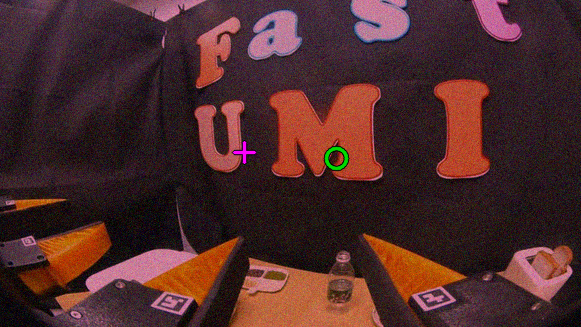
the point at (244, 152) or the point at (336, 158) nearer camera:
The point at (336, 158)
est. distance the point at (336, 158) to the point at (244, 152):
34 centimeters
